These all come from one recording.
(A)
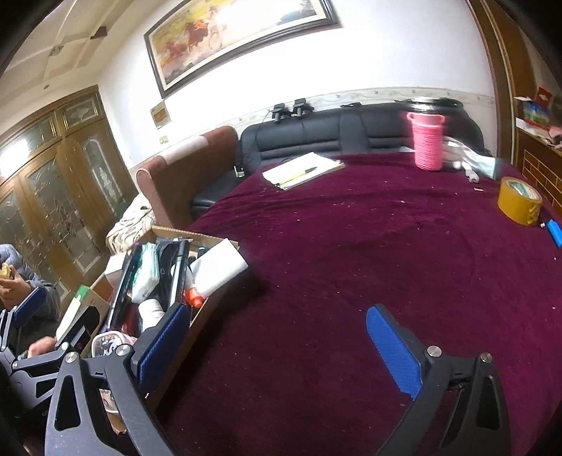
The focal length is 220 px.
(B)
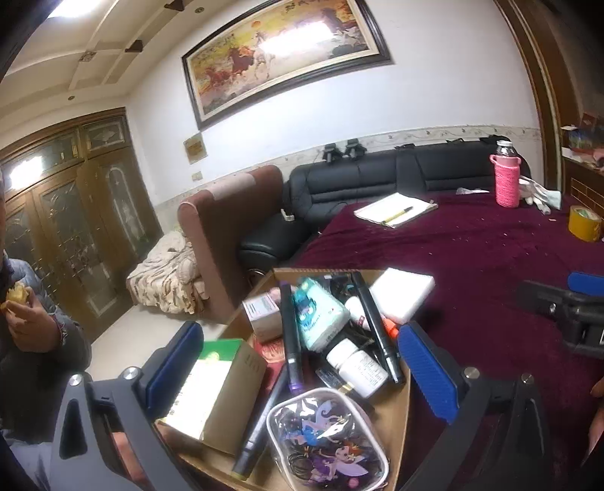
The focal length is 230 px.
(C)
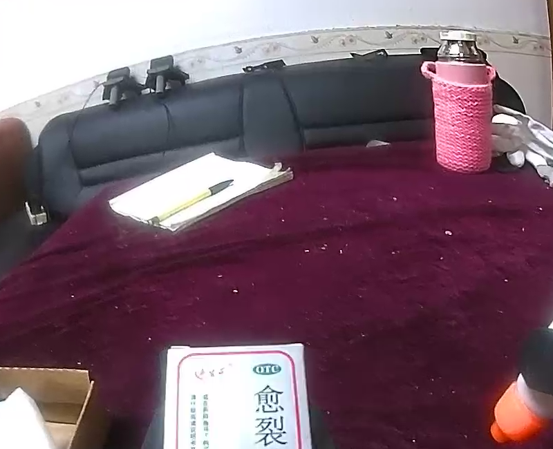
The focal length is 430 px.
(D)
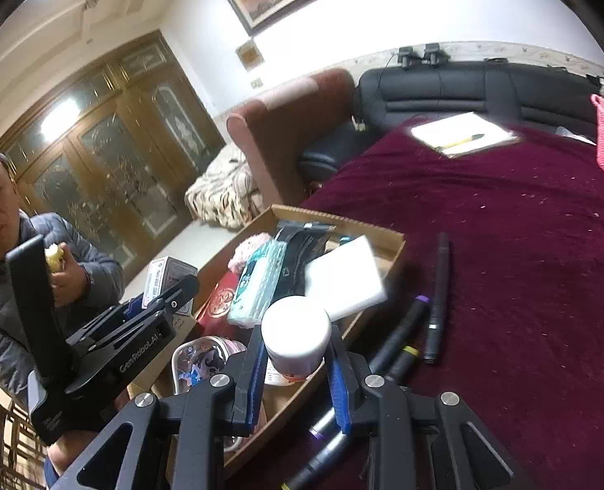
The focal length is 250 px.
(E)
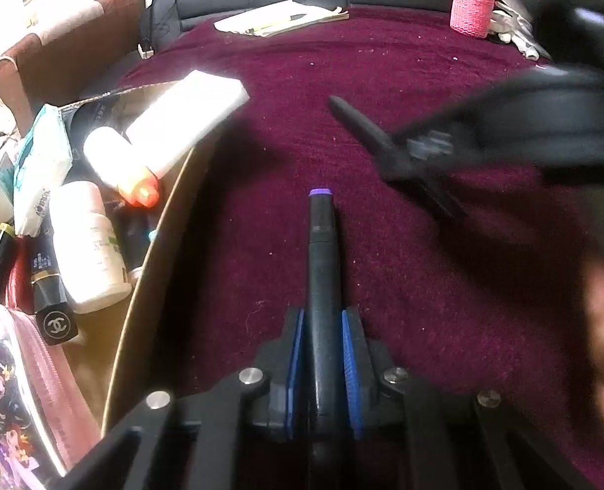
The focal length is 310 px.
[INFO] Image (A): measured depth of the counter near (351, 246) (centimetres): 29.8
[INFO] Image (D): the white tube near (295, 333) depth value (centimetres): 9.3
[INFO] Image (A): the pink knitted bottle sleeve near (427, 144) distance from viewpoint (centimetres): 38.2
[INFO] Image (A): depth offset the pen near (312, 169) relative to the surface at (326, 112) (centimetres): -73.2
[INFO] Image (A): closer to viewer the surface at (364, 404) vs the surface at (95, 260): surface at (364, 404)
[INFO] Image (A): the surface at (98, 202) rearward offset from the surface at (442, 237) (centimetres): 195.1
